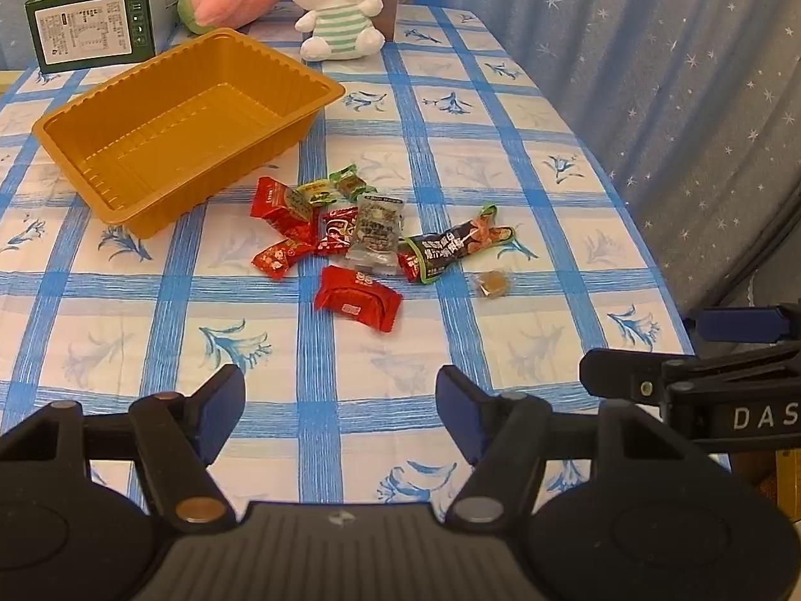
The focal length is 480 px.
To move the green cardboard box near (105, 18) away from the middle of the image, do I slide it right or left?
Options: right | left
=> left
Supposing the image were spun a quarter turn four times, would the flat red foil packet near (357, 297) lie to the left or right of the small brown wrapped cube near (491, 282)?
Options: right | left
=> left
